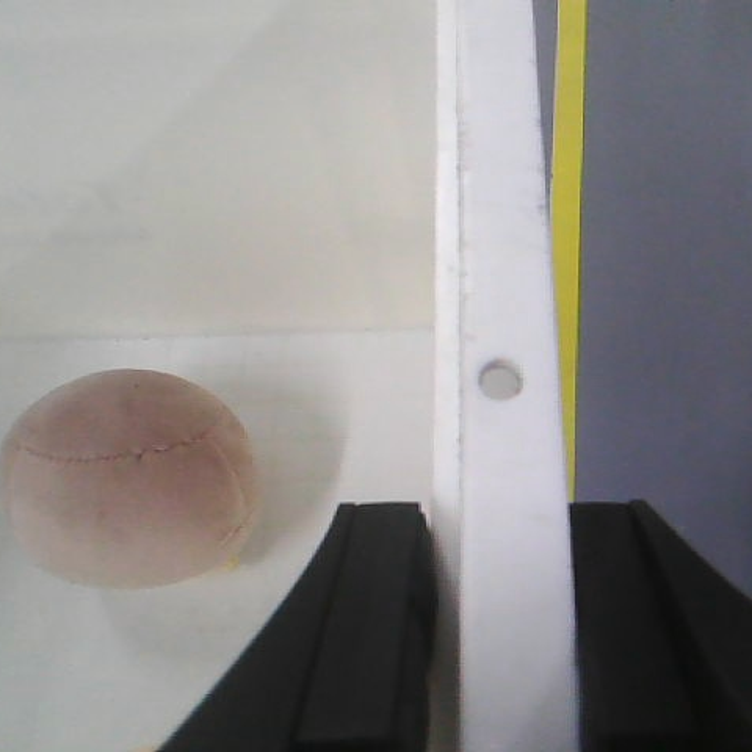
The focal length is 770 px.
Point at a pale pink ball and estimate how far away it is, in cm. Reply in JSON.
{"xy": [126, 469], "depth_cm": 26.8}
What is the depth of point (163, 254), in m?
0.320
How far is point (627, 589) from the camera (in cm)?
8.9
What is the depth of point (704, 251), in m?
1.331
